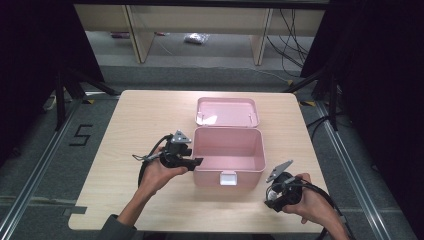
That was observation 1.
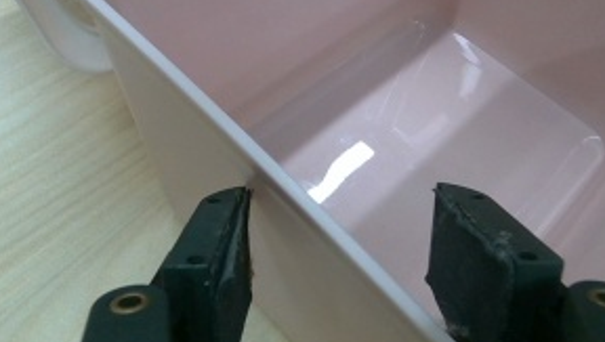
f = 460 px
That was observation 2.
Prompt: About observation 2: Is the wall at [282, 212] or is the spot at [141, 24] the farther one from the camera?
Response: The spot at [141, 24]

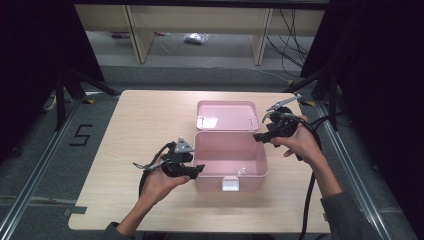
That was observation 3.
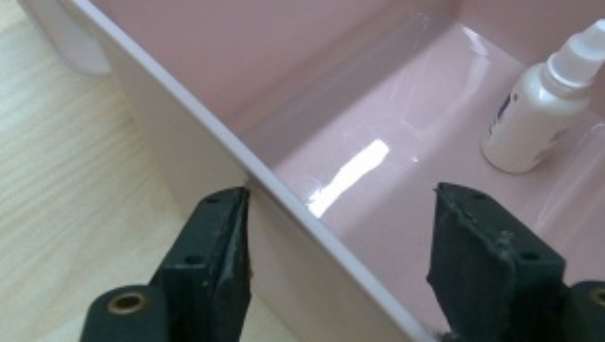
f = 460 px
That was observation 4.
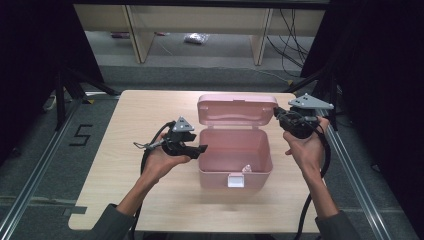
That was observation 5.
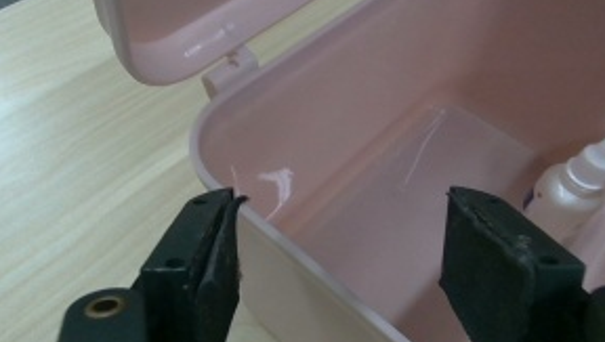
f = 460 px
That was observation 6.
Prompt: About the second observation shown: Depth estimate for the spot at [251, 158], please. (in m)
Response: 0.085 metres

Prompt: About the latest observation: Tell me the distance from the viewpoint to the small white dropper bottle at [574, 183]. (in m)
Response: 0.217 metres

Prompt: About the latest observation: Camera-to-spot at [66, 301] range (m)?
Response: 0.240 metres

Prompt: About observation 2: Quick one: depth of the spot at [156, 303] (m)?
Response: 0.064 metres

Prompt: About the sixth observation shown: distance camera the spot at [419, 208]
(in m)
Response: 0.277 metres

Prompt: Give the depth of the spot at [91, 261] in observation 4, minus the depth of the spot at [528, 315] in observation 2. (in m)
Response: 0.136 metres

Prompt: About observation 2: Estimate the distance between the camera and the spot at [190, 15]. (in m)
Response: 0.175 metres

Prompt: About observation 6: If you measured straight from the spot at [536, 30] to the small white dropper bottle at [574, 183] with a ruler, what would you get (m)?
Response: 0.092 metres

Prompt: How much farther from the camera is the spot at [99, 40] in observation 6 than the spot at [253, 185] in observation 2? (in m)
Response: 0.275 metres

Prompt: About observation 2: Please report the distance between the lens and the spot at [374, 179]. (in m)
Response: 0.231 metres

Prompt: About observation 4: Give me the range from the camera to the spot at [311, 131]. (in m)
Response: 0.243 metres

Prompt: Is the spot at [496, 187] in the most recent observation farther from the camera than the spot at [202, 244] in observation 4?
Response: Yes

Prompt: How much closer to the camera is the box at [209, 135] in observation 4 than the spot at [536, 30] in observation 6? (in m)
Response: 0.161 metres

